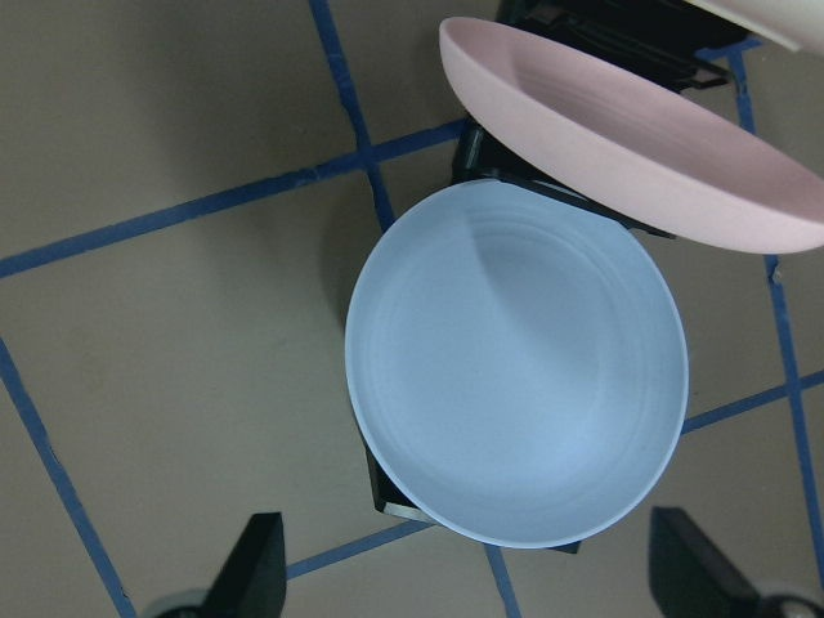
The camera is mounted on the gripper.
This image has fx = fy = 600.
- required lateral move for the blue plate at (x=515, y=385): right
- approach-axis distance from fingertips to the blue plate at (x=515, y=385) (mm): 198
